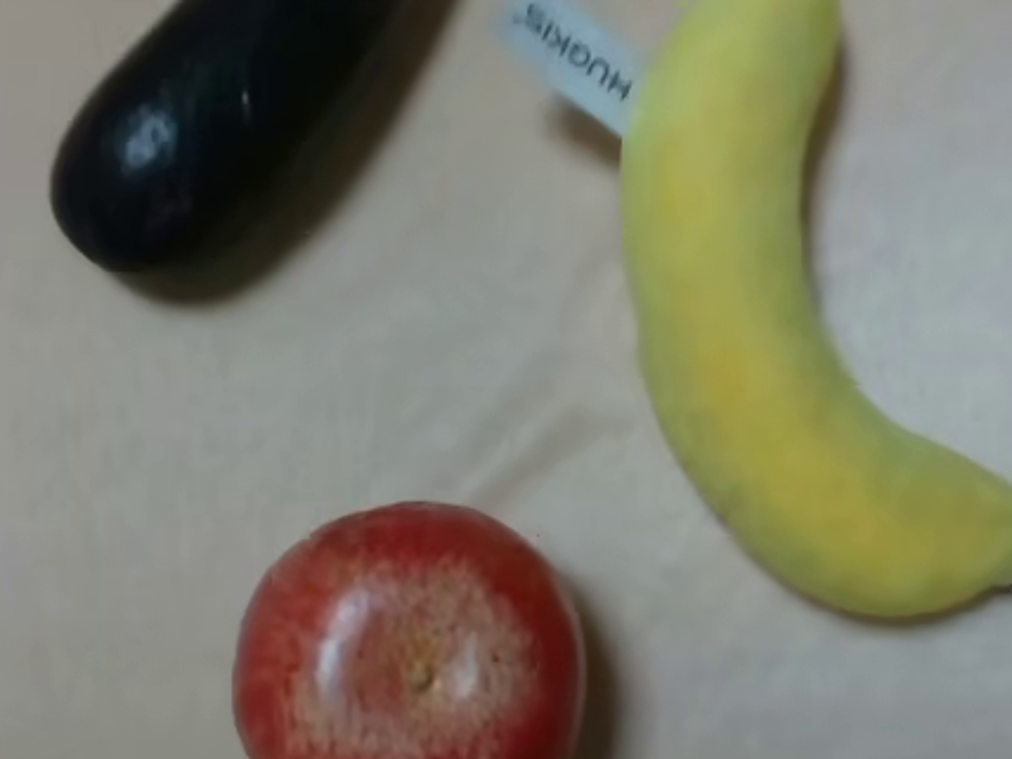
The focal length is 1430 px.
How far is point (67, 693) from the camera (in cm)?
33.8
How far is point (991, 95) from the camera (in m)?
0.392
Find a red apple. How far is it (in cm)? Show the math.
Position in the image: (410, 665)
Edges: (235, 677), (582, 677)
Apparent size = 582 − 235 = 347 px
Real size ≈ 7.0 cm
Depth = focal length × real size ÷ apparent size = 1430 × 7.0 ÷ 347 = 28.8 cm
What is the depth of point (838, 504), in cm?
32.2
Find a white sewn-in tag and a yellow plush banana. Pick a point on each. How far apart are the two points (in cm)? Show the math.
White sewn-in tag: pixel (582, 60), depth ≈ 34.1 cm
Yellow plush banana: pixel (861, 511), depth ≈ 32.3 cm
Difference in the image plane ≈ 12.4 cm
Depth difference = 34.1 − 32.3 = 1.8 cm
Total distance = √(difference in the image plane² + depth difference²) = √(12.4² + 1.8²) = 12.5 cm
